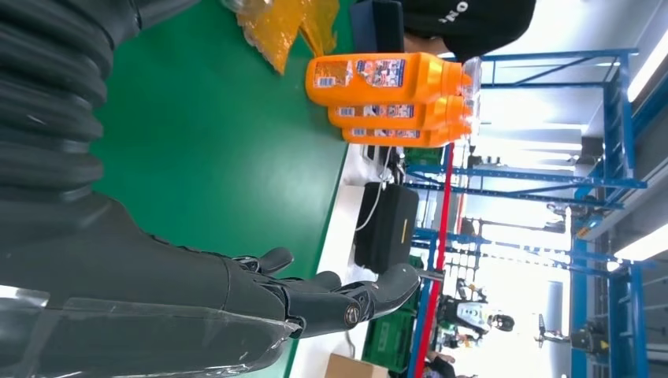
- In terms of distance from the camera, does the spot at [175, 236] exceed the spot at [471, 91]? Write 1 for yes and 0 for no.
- 0
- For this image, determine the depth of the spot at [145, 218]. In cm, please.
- 35.0 centimeters.
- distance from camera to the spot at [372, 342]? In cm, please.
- 231.7 centimeters.
